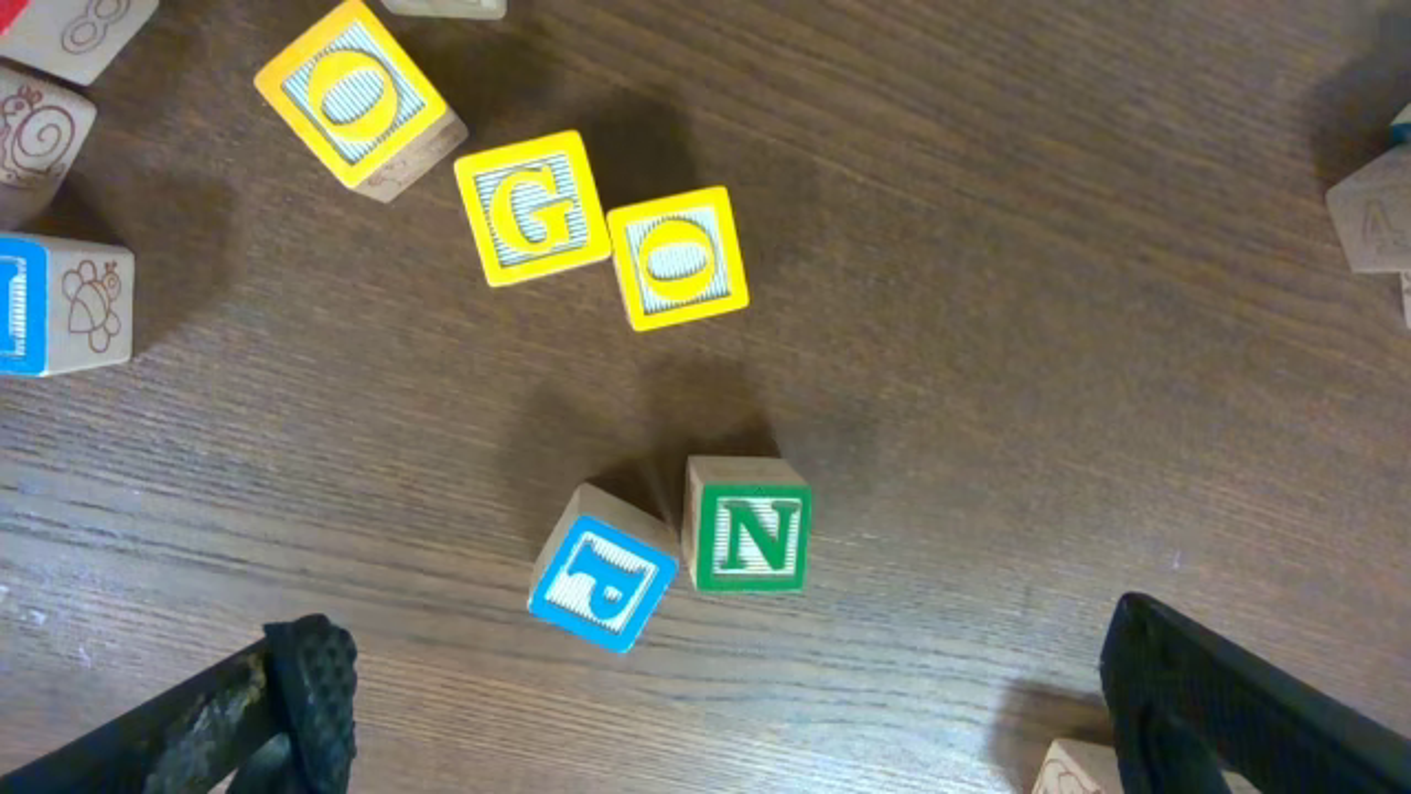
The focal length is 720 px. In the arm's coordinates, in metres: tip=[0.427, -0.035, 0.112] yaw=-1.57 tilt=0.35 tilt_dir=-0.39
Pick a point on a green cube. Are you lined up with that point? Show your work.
Green cube: at (746, 528)
Where the gripper would land: (646, 458)
Offset right in the picture: about 0.025 m
Offset up in the picture: about -0.013 m
Picture right, in the arm's axes = (cos(yaw), sin(yaw)) = (cos(-1.57), sin(-1.57)) = (0.001, -1.000)
Picture up, in the arm's axes = (-sin(yaw), cos(yaw)) = (1.000, 0.001)
Move = offset right * picture right + offset up * picture up = 0.025 * (0.001, -1.000) + (-0.013) * (1.000, 0.001) = (-0.013, -0.025) m
Goal = tip + move = (0.427, -0.035) + (-0.013, -0.025) = (0.414, -0.060) m
Length of the move = sqrt((-0.013)^2 + (-0.025)^2) = 0.028 m
Lined up (within 0.02 m)? 0.028 >= 0.02, so no
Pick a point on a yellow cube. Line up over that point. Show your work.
Yellow cube: at (677, 261)
Where the gripper would land: (646, 458)
Offset right in the picture: about 0.006 m
Offset up in the picture: about 0.056 m
Picture right, in the arm's axes = (cos(yaw), sin(yaw)) = (cos(-1.57), sin(-1.57)) = (0.001, -1.000)
Picture up, in the arm's axes = (-sin(yaw), cos(yaw)) = (1.000, 0.001)
Move = offset right * picture right + offset up * picture up = 0.006 * (0.001, -1.000) + 0.056 * (1.000, 0.001) = (0.056, -0.006) m
Goal = tip + move = (0.427, -0.035) + (0.056, -0.006) = (0.483, -0.041) m
Length of the move = sqrt(0.056^2 + (-0.006)^2) = 0.056 m
Lined up before the move (within 0.02 m)? 0.056 >= 0.02, so no
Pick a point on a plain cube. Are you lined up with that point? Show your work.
Plain cube: at (67, 276)
Where the gripper would land: (646, 458)
Offset right in the picture: about -0.134 m
Offset up in the picture: about 0.051 m
Picture right, in the arm's axes = (cos(yaw), sin(yaw)) = (cos(-1.57), sin(-1.57)) = (0.001, -1.000)
Picture up, in the arm's axes = (-sin(yaw), cos(yaw)) = (1.000, 0.001)
Move = offset right * picture right + offset up * picture up = -0.134 * (0.001, -1.000) + 0.051 * (1.000, 0.001) = (0.051, 0.134) m
Goal = tip + move = (0.427, -0.035) + (0.051, 0.134) = (0.478, 0.099) m
Length of the move = sqrt(0.051^2 + 0.134^2) = 0.143 m
Lined up (within 0.02 m)? 0.143 >= 0.02, so no
